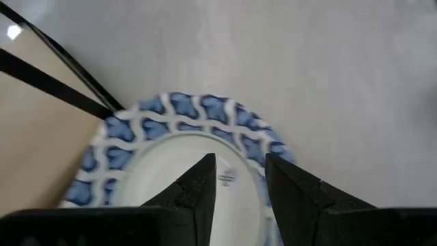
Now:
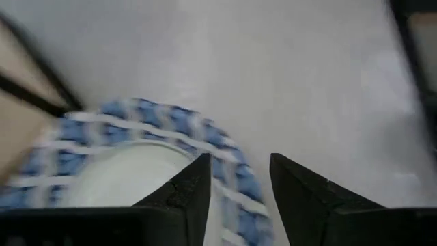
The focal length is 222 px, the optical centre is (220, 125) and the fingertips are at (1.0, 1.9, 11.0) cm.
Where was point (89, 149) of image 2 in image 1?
[133, 145]
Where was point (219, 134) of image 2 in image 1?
[251, 117]
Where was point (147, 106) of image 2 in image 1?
[182, 98]
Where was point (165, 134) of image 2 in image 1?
[200, 123]
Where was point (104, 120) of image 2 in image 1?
[144, 116]
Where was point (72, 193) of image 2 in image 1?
[123, 186]
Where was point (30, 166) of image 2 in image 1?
[88, 163]
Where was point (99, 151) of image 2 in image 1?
[142, 146]
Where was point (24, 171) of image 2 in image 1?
[85, 167]
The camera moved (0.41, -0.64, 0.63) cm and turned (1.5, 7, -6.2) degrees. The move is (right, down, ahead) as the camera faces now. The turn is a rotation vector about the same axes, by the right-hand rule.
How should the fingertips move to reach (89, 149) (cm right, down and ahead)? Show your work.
Match in image 1: (133, 145)
Lens distortion: small
Corrected for the turn = (133, 145) rotated by (-1.5, -7, 6.2) degrees = (98, 141)
Shift in x = 98 - 89 = 9 px, too small to triangulate
Estimated depth ≈ 17.3 cm
Right of the camera ≈ -10.4 cm
Down from the camera ≈ 1.9 cm
From the fingertips = (right, down, depth) - fingertips = (-10.4, 1.9, 17.3) - (1.0, 1.9, 11.0) = (-11.4, 0.0, 6.3) cm
Between the fingers? no
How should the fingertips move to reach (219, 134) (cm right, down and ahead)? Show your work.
Match in image 1: (251, 117)
Lens distortion: small
Corrected for the turn = (251, 117) rotated by (-1.5, -7, 6.2) degrees = (224, 125)
Shift in y = 125 - 134 = -9 px, too small to triangulate
Estimated depth ≈ 15.5 cm
Right of the camera = (x - centre x) · depth / focal length = (219 - 220) · 15.5 / 222 = -0.1 cm
Down from the camera = (y - centre y) · depth / focal length = (134 - 125) · 15.5 / 222 = 0.6 cm
From the fingertips = (right, down, depth) - fingertips = (-0.1, 0.6, 15.5) - (1.0, 1.9, 11.0) = (-1.1, -1.3, 4.5) cm
Between the fingers? no
